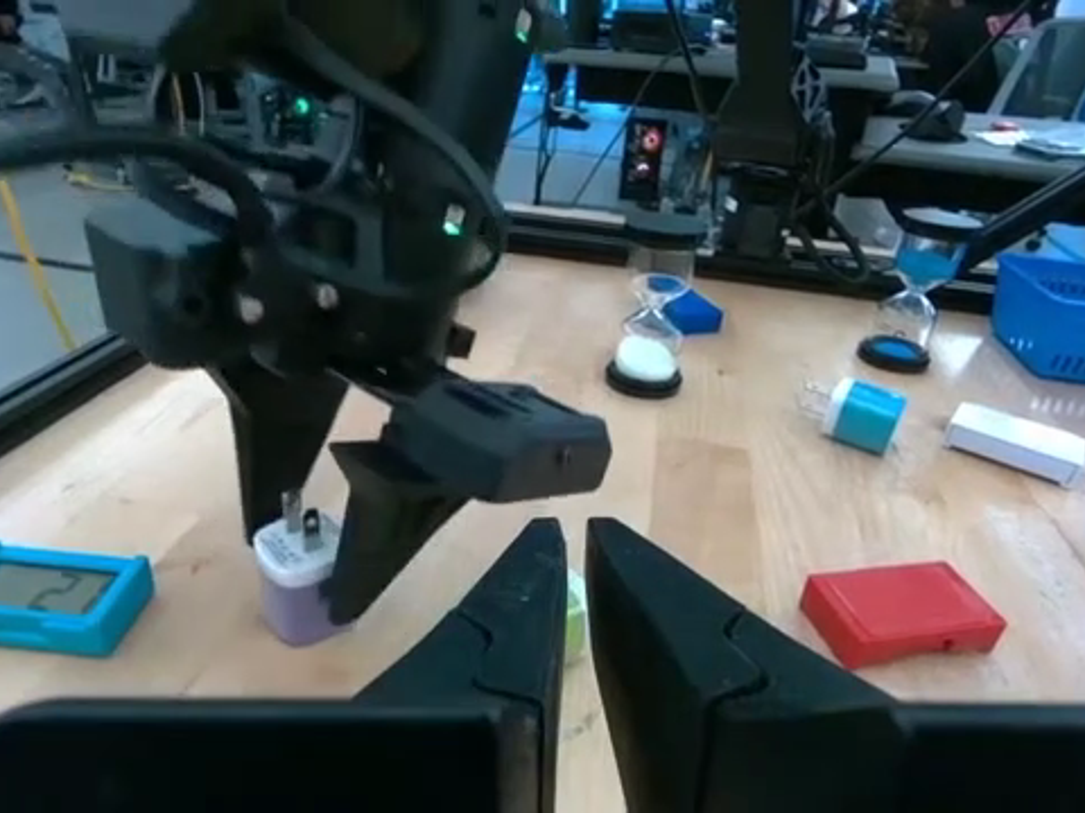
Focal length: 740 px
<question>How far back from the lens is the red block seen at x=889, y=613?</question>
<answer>26.2 centimeters</answer>
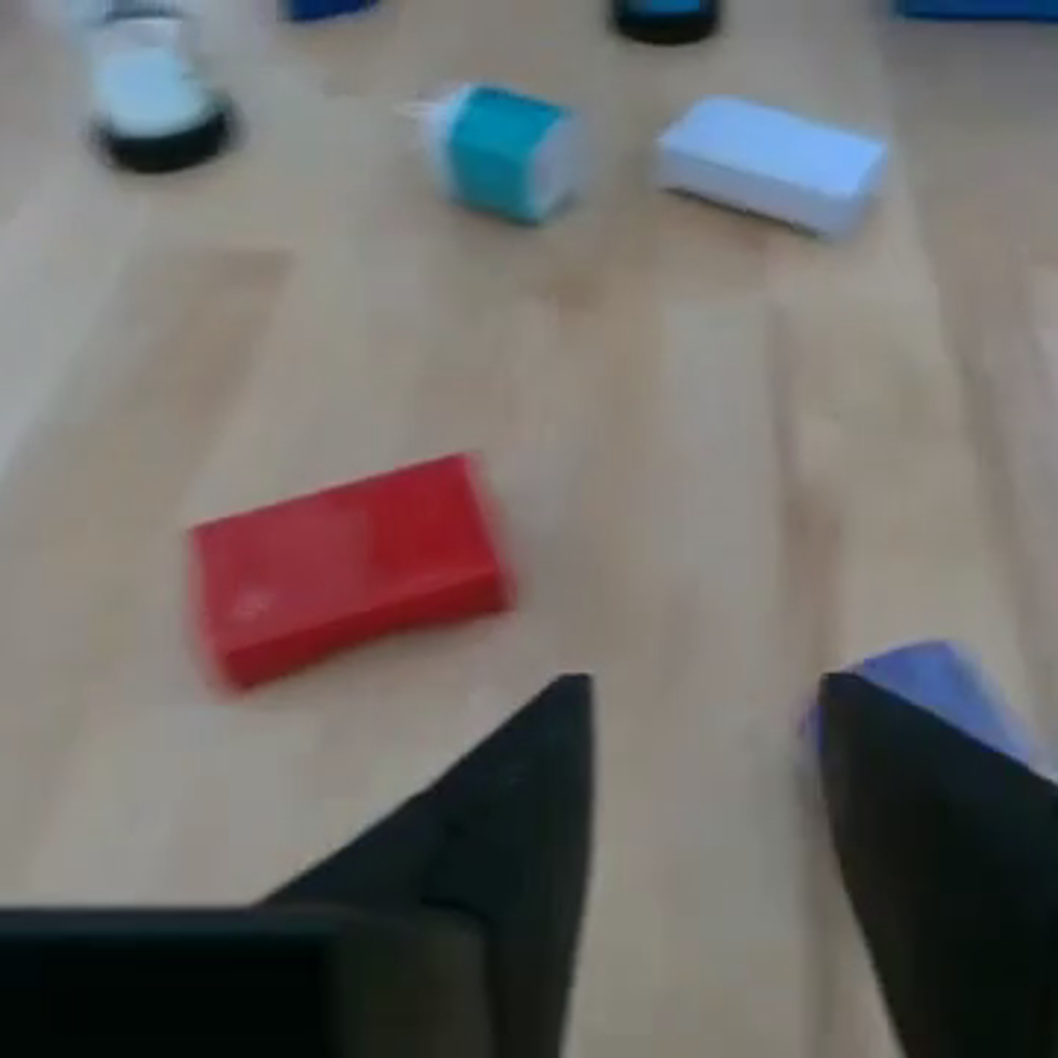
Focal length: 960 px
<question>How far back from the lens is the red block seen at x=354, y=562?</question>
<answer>19.2 centimeters</answer>
